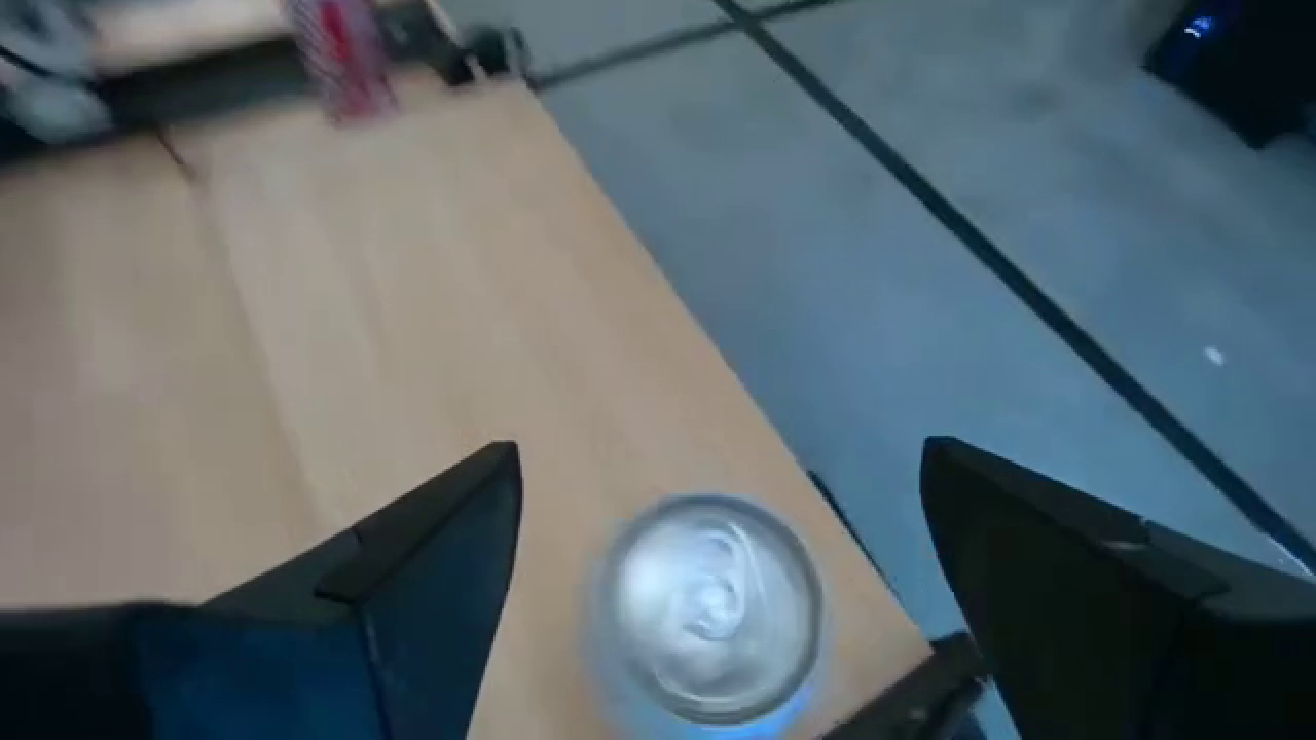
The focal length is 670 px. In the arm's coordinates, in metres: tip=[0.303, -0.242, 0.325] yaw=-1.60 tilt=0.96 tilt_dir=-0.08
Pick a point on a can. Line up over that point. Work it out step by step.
Can: pixel (706, 640)
Going straight down, the gripper lands at: (680, 589)
Gap right in the picture ≈ 0.006 m
Gap up in the picture ≈ -0.011 m
Picture right, in the arm's axes = (cos(yaw), sin(yaw)) = (cos(-1.60), sin(-1.60)) = (-0.029, -1.000)
Picture up, in the arm's axes = (-sin(yaw), cos(yaw)) = (1.000, -0.029)
Move = gap right × picture right + gap up × picture up = 0.006 × (-0.029, -1.000) + (-0.011) × (1.000, -0.029) = (-0.011, -0.006) m
Goal = tip + move = (0.303, -0.242) + (-0.011, -0.006) = (0.292, -0.248) m
Distance to move = √((-0.011)² + (-0.006)²) = 0.013 m
Lined up before the move (within 0.02 m)? 0.013 < 0.02, so yes
